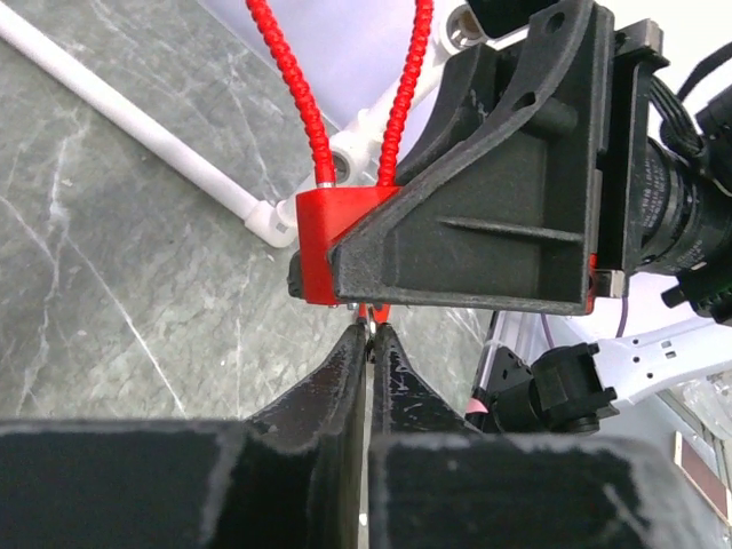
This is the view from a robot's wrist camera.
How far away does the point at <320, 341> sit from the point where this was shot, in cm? Approximately 50.0 cm.
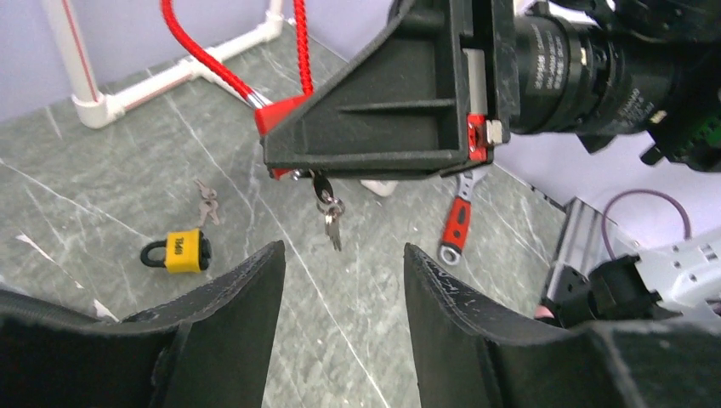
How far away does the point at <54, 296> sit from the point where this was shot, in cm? Approximately 36.5 cm.
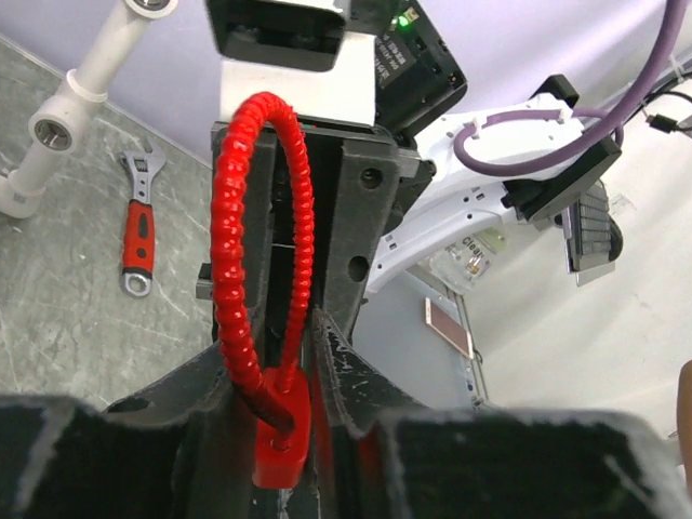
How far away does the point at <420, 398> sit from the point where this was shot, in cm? Approximately 79.6 cm.
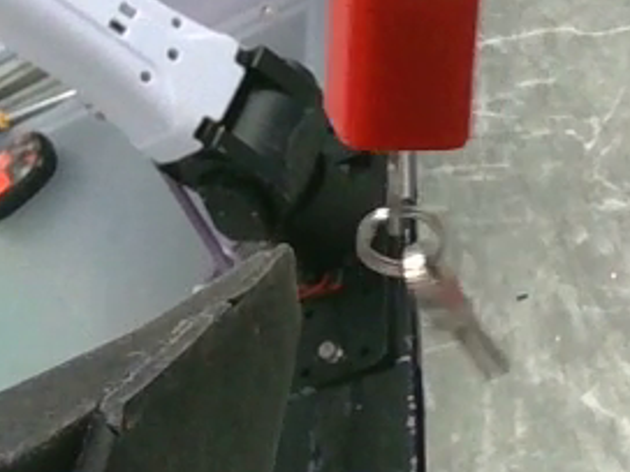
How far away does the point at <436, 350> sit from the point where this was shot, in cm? Approximately 56.8 cm.
